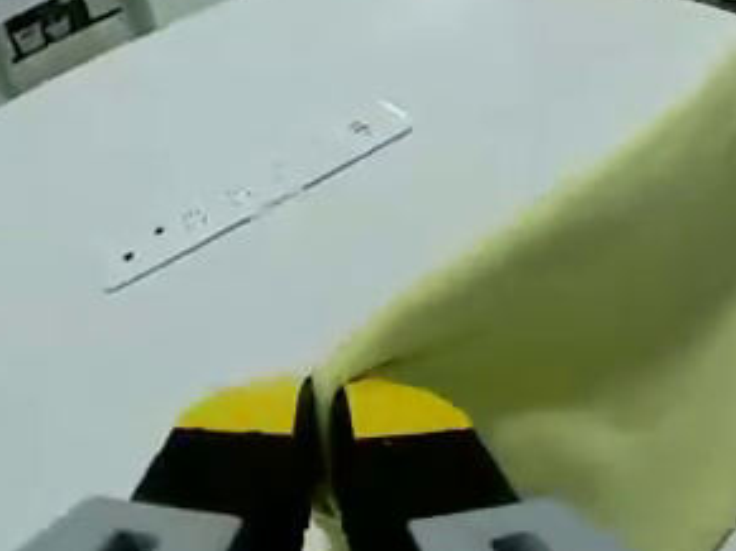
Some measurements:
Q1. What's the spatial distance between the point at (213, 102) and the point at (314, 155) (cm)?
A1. 19.1 cm

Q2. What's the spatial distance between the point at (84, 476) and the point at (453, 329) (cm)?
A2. 25.4 cm

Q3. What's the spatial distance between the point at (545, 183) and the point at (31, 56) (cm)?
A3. 473.8 cm

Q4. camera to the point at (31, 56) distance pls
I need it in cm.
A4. 361.8 cm

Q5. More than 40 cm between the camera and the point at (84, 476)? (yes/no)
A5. no

